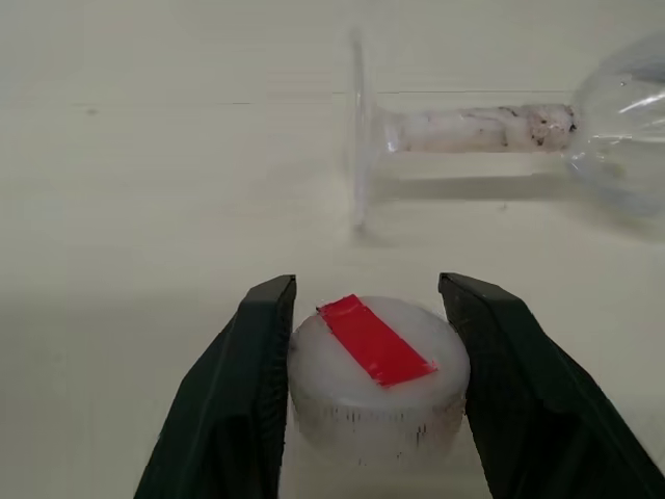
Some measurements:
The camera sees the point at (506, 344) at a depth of 6.9 cm.
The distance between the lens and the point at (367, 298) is 8.9 cm.
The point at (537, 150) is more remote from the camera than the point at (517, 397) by 8.3 cm.
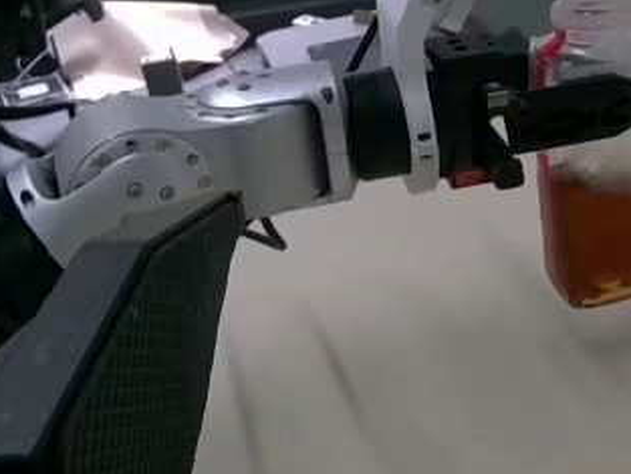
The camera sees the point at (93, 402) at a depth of 6.7 cm.
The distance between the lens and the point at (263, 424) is 41.5 cm.
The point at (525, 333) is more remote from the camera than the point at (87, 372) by 36.3 cm.
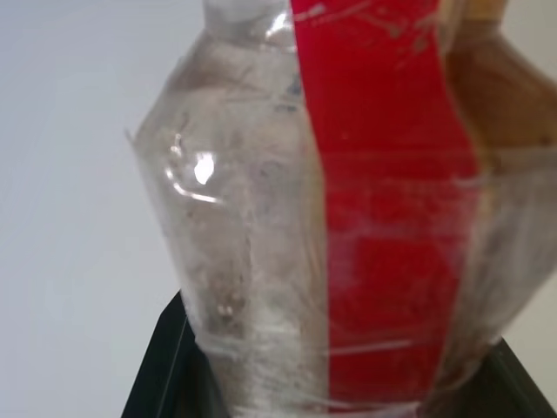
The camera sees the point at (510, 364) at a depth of 6.7 cm.
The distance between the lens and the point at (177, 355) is 6.3 cm.
